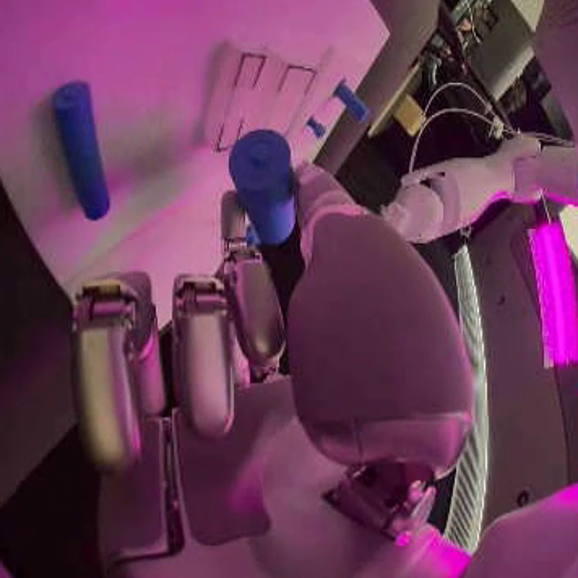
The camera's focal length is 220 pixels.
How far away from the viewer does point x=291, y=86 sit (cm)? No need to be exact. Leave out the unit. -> 12
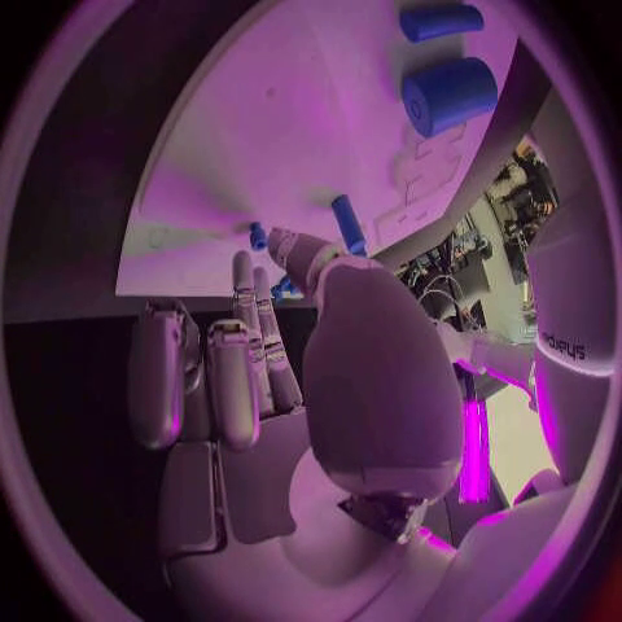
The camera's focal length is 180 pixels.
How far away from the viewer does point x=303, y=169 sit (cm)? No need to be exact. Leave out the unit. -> 11
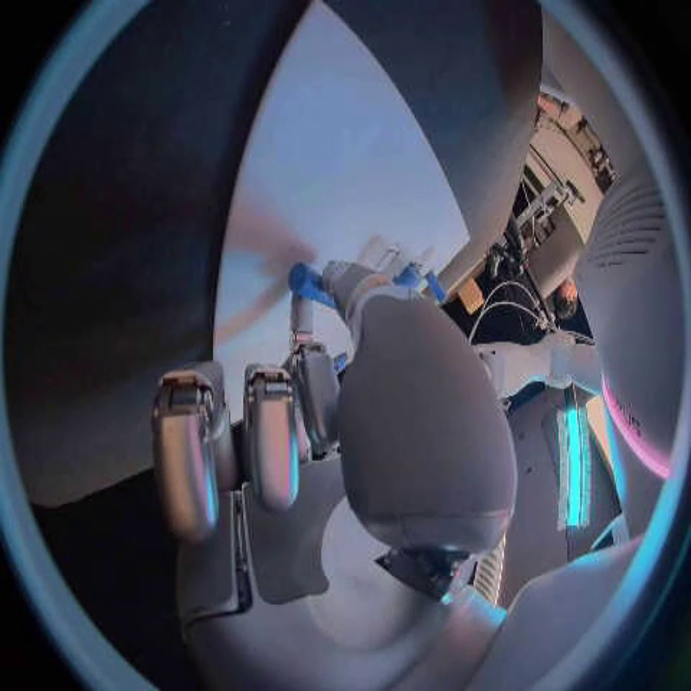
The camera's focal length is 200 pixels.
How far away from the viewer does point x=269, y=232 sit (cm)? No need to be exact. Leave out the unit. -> 9
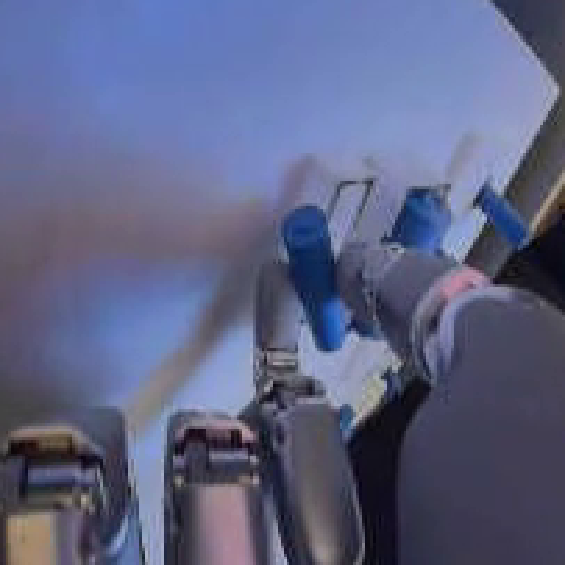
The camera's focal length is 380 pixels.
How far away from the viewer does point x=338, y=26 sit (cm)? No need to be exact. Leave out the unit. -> 10
